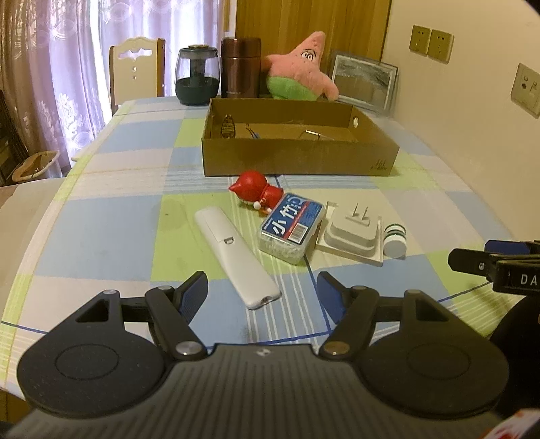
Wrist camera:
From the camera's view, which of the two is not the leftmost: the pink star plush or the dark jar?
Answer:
the pink star plush
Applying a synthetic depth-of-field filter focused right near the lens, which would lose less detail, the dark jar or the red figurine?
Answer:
the red figurine
